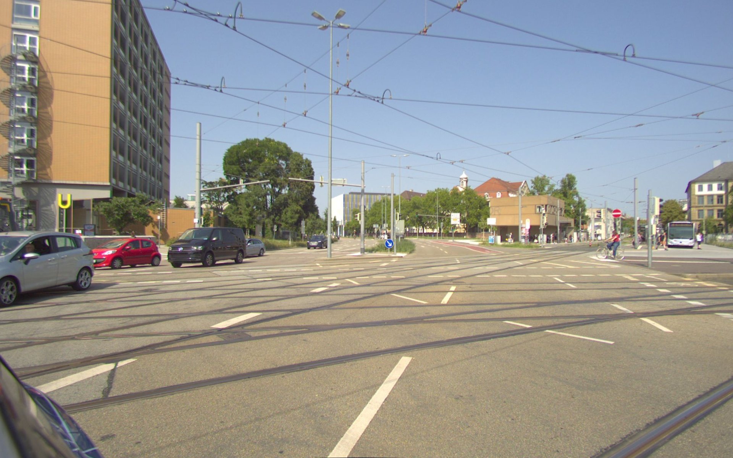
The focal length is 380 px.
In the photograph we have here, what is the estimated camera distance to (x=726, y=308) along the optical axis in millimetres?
7491

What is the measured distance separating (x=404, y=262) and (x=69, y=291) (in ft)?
47.2

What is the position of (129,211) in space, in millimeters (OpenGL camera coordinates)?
(-28514, 1917, -46927)

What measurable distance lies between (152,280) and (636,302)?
43.0 ft

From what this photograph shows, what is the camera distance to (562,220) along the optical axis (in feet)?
202

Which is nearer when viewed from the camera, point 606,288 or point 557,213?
point 606,288

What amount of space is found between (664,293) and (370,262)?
1339 centimetres

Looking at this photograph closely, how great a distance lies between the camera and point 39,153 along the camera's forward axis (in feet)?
150

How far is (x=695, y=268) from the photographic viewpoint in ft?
52.7

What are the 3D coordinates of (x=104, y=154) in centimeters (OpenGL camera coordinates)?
(-3206, 891, -4770)

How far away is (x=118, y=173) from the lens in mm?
52378

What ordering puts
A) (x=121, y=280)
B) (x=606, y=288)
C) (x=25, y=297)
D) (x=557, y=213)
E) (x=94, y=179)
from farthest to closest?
(x=557, y=213)
(x=94, y=179)
(x=121, y=280)
(x=606, y=288)
(x=25, y=297)

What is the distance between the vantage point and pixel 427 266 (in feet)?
57.8

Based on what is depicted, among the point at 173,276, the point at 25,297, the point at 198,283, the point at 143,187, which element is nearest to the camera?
the point at 25,297

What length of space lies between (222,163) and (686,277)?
243 feet

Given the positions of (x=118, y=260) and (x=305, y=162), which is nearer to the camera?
(x=118, y=260)

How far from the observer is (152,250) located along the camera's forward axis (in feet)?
64.3

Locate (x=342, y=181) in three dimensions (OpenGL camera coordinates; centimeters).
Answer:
(-151, 364, -3079)

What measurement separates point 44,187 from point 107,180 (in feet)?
22.0

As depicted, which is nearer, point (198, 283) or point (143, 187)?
point (198, 283)

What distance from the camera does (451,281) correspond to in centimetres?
1199

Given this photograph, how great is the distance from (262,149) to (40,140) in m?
32.4

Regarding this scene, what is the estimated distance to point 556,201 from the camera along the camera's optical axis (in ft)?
203
